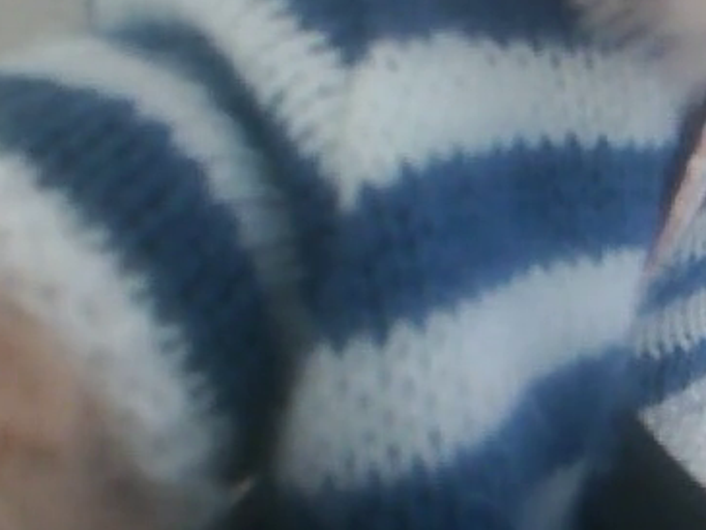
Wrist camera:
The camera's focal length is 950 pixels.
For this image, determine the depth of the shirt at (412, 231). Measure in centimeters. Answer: 7.4
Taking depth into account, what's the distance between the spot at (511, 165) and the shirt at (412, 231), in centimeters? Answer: 1.1
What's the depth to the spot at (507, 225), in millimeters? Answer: 77
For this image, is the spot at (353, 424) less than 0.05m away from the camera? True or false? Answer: false
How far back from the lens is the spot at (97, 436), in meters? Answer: 0.075
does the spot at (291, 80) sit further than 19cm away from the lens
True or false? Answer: false
